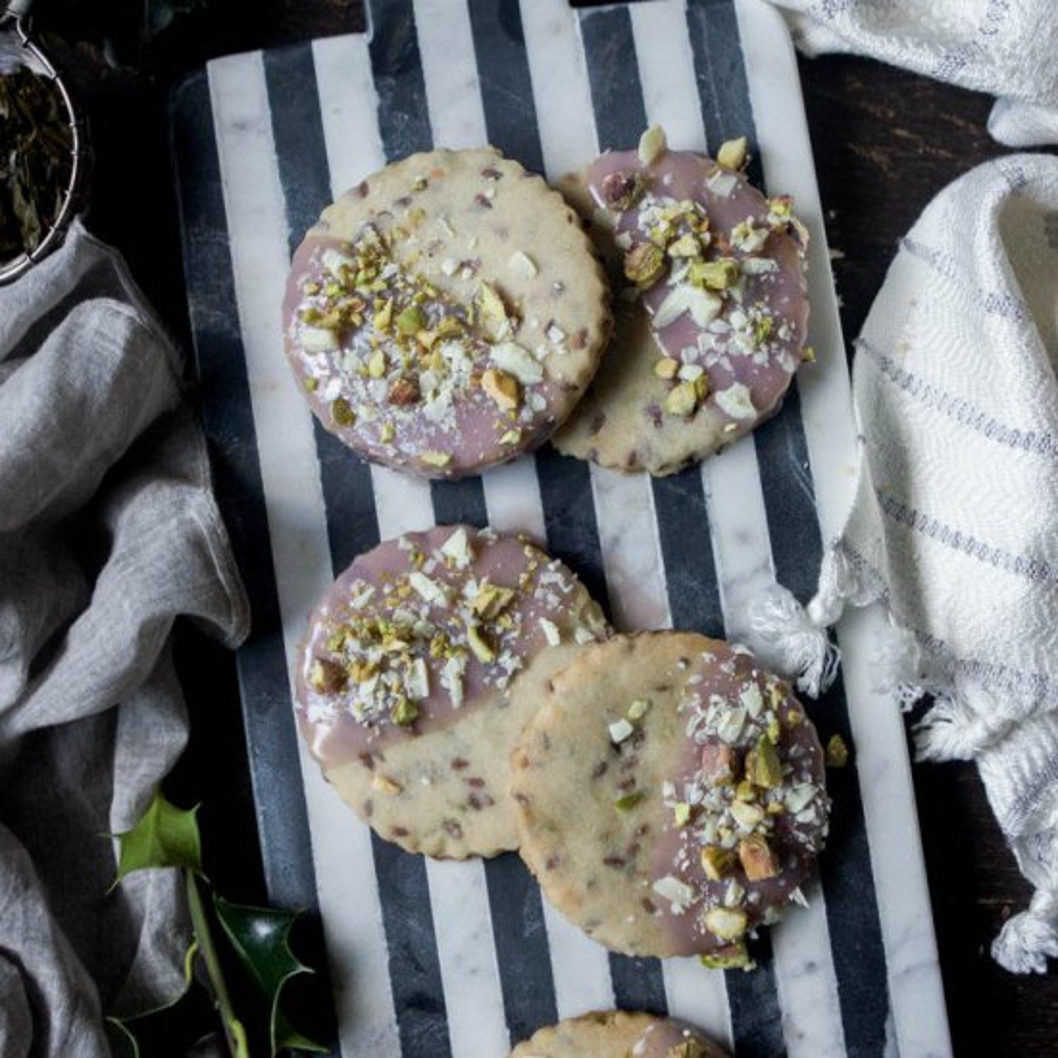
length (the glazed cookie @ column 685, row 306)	68 millimetres
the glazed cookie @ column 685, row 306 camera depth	498 millimetres
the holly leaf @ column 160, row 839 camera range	489 millimetres
